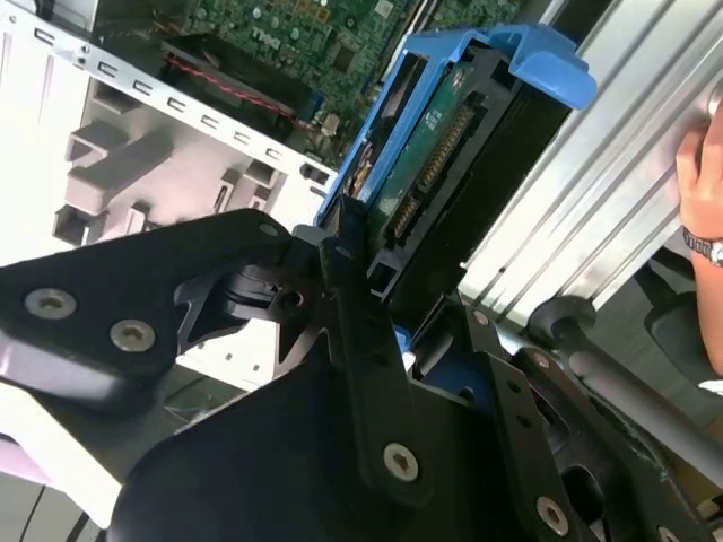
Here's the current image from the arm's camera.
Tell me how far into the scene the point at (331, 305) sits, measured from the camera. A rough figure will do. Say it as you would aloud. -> Ten centimetres
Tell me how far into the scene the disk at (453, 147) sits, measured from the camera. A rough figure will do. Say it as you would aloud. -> Twelve centimetres
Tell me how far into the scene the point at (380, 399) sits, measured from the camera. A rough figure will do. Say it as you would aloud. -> Seven centimetres
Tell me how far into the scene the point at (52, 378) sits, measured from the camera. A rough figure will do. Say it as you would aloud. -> Six centimetres
